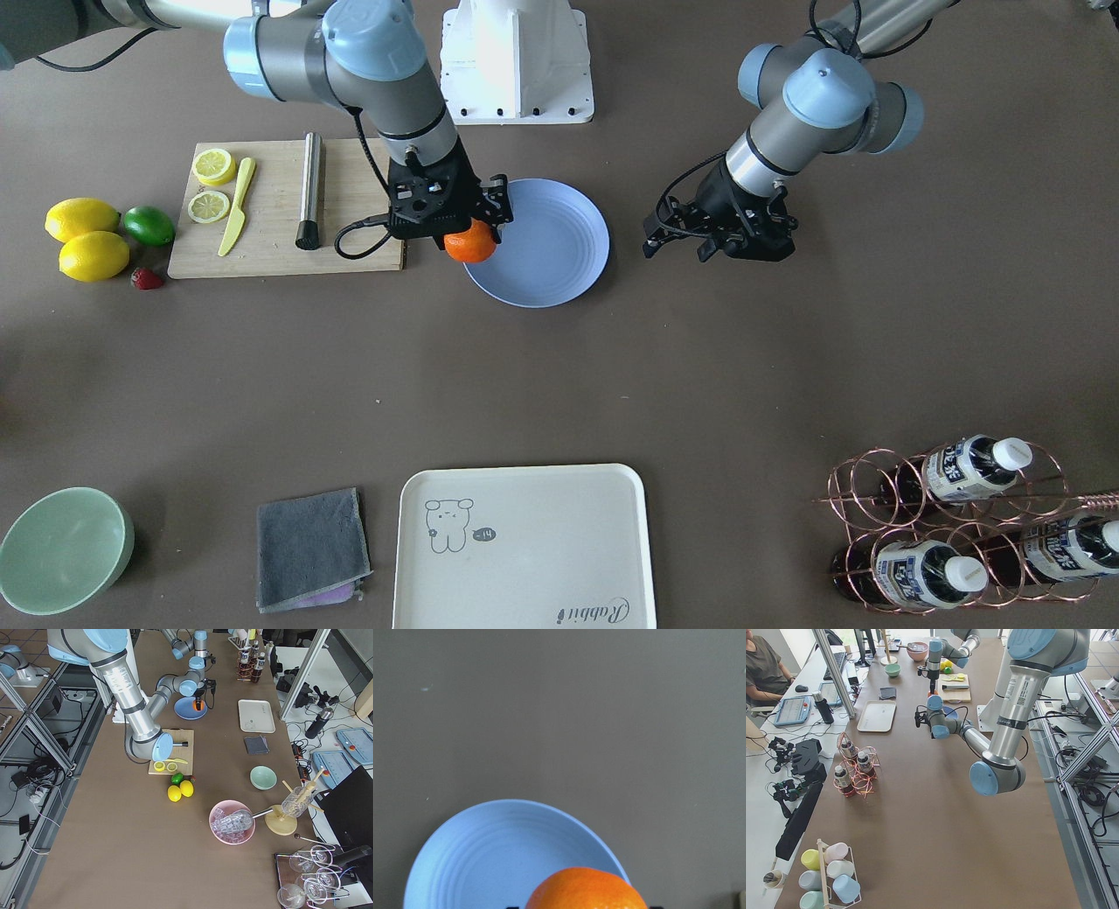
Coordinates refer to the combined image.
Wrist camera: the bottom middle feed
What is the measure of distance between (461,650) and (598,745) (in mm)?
194

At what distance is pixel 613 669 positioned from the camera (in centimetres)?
27.6

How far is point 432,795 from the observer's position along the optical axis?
0.305 m

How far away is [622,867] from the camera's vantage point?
261 mm

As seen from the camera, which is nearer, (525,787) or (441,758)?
(525,787)

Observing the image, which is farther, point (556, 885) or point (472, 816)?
point (472, 816)

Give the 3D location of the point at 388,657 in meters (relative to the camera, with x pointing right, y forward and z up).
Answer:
(-0.211, 0.330, 0.136)

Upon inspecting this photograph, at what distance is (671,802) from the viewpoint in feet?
0.845

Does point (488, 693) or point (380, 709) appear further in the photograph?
point (380, 709)

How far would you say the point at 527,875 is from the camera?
27.5cm

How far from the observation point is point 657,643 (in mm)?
269

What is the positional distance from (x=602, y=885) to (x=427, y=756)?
25.2 cm

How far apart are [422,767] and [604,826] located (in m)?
0.215

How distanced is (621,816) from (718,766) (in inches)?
3.98

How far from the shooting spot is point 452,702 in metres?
0.308

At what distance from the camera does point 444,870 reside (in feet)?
0.925

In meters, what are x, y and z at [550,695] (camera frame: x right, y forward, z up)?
(-0.010, 0.286, 0.077)

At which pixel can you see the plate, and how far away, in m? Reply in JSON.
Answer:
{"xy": [501, 851], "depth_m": 0.281}
